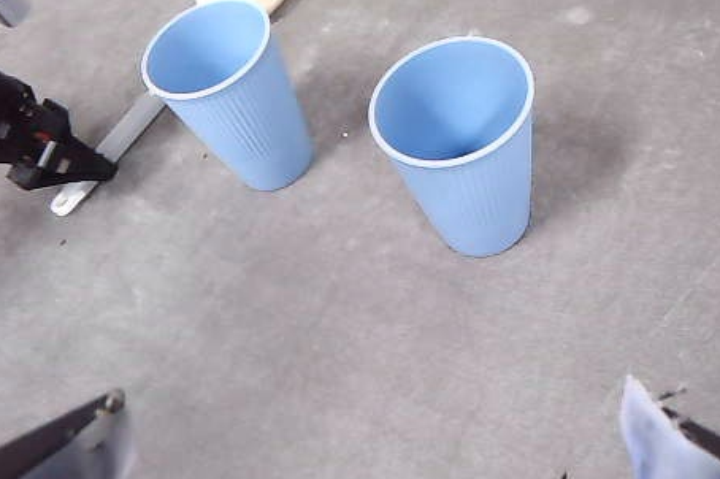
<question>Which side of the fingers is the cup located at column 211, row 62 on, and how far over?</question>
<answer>Around 111 mm to the left.</answer>
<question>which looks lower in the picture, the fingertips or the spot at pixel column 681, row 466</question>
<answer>In the picture, the spot at pixel column 681, row 466 appears lower than the fingertips.</answer>
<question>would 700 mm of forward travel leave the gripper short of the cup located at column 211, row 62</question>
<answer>no</answer>
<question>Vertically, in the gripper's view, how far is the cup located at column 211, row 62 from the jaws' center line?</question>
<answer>32 mm up relative to the gripper axis.</answer>
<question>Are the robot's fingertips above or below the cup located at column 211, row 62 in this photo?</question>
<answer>The robot's fingertips appear below the cup located at column 211, row 62 in the photo.</answer>
